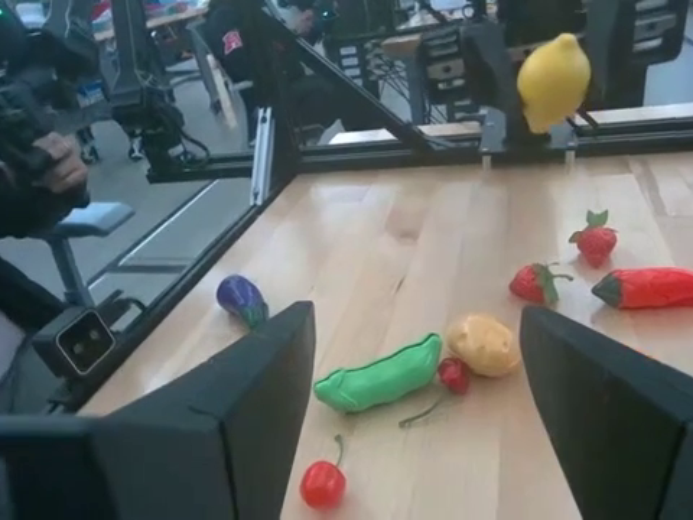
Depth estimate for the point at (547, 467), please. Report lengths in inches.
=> Looks like 10.4 in.
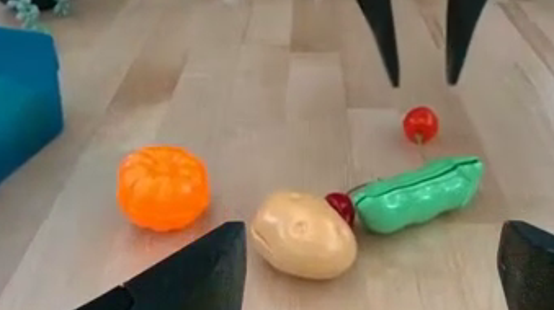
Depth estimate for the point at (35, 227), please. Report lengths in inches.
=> Looks like 12.5 in.
